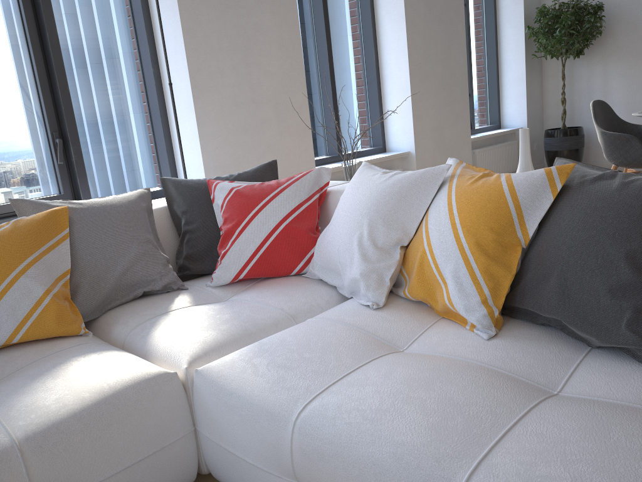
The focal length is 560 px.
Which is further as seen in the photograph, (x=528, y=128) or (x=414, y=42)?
(x=414, y=42)

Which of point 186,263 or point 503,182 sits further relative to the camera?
point 186,263

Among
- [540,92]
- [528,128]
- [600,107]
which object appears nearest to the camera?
[528,128]

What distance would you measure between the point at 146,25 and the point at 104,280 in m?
2.27

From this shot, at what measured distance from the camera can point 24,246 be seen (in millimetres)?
1810

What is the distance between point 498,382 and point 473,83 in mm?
6049

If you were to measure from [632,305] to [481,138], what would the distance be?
17.1 ft

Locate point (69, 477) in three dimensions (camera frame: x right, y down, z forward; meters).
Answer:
(-0.59, 0.55, 1.30)

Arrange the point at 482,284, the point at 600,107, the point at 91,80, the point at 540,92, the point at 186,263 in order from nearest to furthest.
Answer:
the point at 482,284 < the point at 186,263 < the point at 91,80 < the point at 600,107 < the point at 540,92

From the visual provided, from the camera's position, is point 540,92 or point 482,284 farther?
point 540,92

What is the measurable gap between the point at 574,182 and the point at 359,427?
86 cm

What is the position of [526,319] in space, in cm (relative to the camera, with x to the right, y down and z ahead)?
(54, 21, 146)

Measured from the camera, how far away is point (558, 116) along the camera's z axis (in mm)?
6883

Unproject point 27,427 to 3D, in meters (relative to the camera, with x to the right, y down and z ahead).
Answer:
(-0.68, 0.43, 1.28)

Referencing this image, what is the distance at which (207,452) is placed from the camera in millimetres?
1519

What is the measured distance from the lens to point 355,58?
5.20 m

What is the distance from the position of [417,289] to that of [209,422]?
69cm

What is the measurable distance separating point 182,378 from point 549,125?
260 inches

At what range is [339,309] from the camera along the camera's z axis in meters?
1.76

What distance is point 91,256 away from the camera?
6.49 ft

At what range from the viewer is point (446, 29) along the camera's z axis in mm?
5381

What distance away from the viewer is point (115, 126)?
365cm

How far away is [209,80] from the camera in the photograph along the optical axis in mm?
3588
